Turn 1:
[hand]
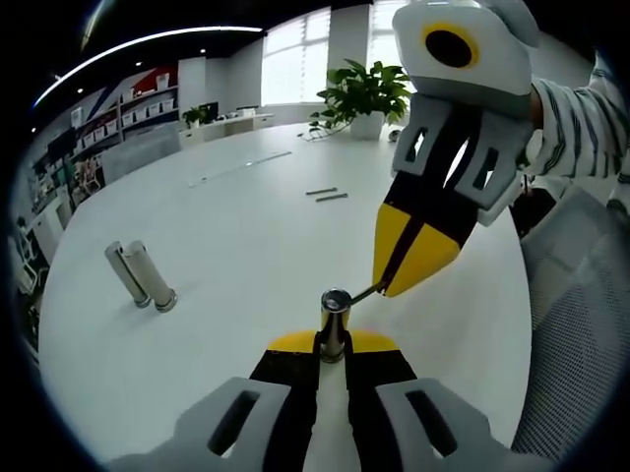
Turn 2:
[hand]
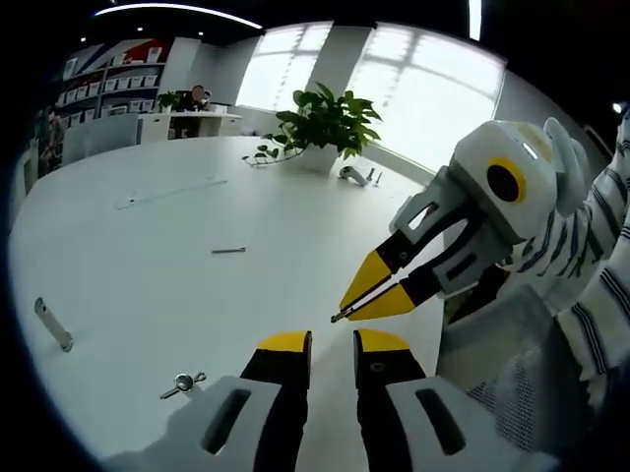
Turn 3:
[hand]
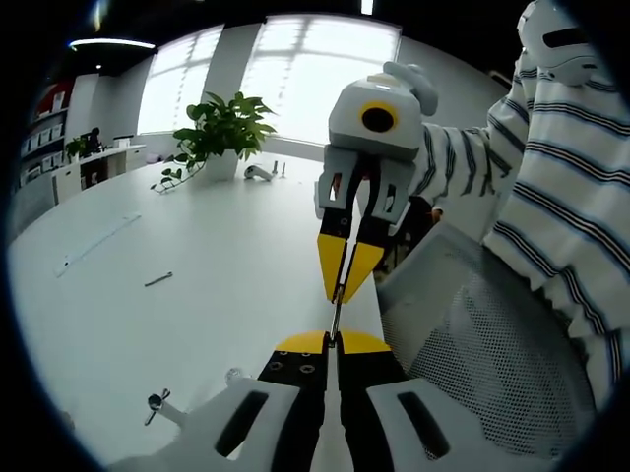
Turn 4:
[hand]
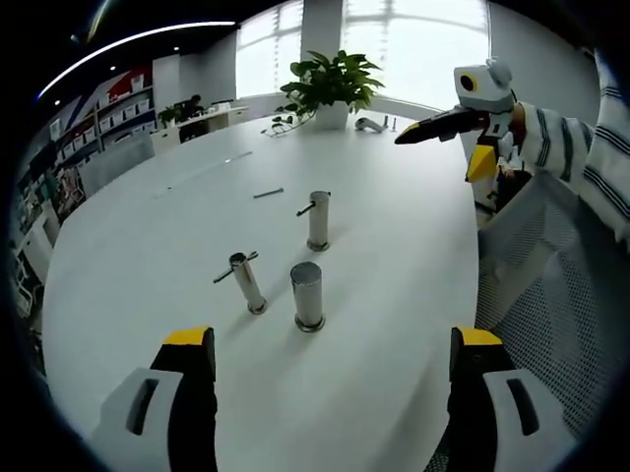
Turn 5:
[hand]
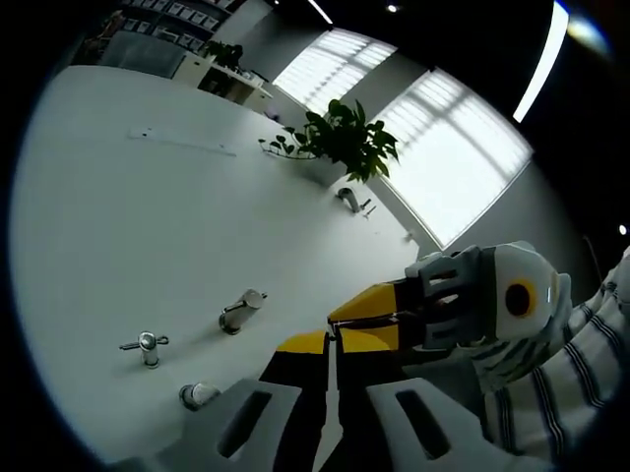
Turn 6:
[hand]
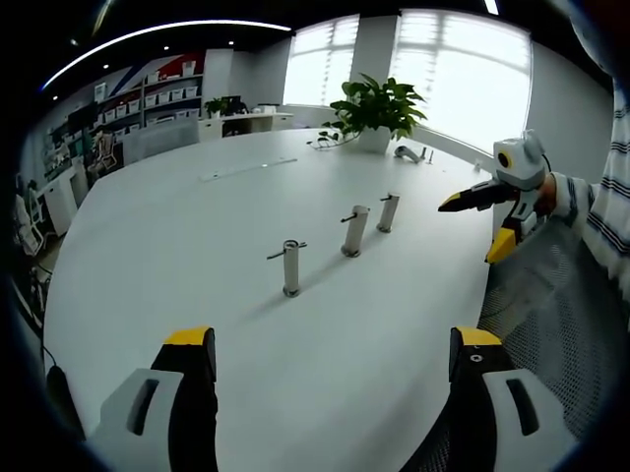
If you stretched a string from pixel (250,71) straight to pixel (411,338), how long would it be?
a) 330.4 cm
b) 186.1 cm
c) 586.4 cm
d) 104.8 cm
c) 586.4 cm
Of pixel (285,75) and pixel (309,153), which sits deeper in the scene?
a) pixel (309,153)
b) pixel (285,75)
b) pixel (285,75)
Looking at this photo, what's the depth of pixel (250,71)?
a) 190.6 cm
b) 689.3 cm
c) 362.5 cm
c) 362.5 cm
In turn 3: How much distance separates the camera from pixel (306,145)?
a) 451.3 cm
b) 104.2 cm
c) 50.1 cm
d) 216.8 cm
d) 216.8 cm
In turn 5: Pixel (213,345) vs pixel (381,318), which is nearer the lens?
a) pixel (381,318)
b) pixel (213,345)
a) pixel (381,318)
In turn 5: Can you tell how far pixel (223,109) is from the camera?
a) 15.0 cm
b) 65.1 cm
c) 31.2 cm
b) 65.1 cm
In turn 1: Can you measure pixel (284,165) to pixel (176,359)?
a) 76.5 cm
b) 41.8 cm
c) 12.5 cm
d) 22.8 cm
b) 41.8 cm
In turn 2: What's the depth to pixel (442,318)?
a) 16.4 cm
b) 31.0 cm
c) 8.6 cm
b) 31.0 cm
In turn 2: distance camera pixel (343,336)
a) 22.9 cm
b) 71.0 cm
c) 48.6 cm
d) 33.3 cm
a) 22.9 cm
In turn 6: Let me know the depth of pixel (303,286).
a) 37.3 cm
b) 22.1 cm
b) 22.1 cm
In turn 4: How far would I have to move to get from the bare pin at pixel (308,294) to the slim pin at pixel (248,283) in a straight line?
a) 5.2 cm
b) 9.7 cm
a) 5.2 cm
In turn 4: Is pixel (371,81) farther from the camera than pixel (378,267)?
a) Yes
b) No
a) Yes
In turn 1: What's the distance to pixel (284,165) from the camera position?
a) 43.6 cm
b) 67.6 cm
a) 43.6 cm
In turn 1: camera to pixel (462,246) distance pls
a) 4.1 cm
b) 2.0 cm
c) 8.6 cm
c) 8.6 cm
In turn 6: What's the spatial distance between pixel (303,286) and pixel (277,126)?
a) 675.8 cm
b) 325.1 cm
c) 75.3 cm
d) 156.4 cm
b) 325.1 cm
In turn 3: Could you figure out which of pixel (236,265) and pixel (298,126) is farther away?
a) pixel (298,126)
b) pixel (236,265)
a) pixel (298,126)
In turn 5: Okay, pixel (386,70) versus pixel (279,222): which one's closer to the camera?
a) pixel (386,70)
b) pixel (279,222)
b) pixel (279,222)
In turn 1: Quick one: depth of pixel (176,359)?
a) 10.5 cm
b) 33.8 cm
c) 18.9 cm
a) 10.5 cm
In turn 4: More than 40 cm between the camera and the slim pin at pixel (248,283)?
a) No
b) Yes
a) No
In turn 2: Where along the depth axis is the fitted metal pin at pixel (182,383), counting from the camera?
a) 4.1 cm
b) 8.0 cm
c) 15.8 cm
b) 8.0 cm
